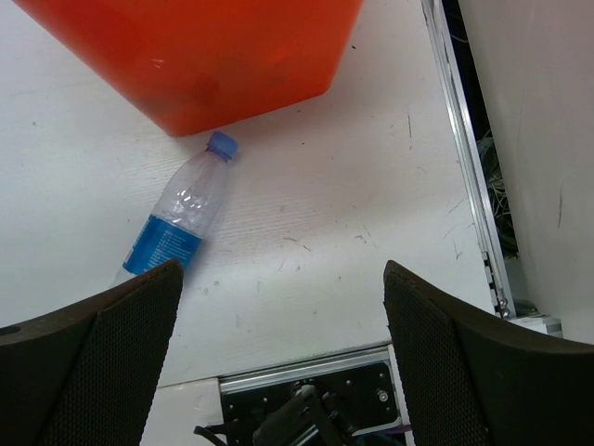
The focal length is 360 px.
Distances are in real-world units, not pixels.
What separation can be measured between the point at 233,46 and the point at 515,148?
0.38 meters

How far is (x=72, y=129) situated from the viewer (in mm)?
447

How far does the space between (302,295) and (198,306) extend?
12.5cm

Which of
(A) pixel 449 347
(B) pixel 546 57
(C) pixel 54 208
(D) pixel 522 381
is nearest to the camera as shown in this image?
(D) pixel 522 381

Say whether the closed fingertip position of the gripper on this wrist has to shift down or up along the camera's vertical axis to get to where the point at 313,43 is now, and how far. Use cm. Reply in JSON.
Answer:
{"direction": "up", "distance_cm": 18.4}

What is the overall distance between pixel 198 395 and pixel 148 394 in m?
0.34

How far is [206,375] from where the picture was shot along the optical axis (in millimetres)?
429

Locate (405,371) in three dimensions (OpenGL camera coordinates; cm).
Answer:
(3.5, -4.6, -11.8)

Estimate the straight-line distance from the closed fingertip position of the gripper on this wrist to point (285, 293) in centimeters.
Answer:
29.7

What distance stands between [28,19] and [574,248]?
71.1 centimetres

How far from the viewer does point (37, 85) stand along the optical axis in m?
0.45

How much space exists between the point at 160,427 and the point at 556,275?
1.652 ft

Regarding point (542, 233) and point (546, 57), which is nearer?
point (546, 57)

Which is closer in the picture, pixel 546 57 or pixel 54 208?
pixel 546 57

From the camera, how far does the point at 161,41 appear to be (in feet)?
0.84

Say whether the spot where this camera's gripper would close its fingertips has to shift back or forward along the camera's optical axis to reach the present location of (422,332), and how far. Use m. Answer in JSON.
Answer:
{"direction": "back", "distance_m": 0.048}

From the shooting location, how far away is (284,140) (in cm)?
45.6

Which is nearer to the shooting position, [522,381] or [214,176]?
[522,381]

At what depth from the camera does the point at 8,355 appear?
0.06 metres

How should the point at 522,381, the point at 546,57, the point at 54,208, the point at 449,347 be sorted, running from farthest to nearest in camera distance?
the point at 54,208, the point at 546,57, the point at 449,347, the point at 522,381

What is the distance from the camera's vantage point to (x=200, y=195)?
401 mm

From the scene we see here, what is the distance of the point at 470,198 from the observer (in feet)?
1.53

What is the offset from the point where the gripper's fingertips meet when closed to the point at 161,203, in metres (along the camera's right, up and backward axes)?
(-0.142, 0.043, -0.247)

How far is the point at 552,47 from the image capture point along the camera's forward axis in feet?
1.24

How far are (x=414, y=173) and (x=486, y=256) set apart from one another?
0.466 feet

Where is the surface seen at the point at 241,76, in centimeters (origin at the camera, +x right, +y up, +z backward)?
(-5.3, 14.5, -34.6)

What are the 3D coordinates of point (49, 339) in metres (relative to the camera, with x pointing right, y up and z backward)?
(-0.049, -0.022, -0.071)
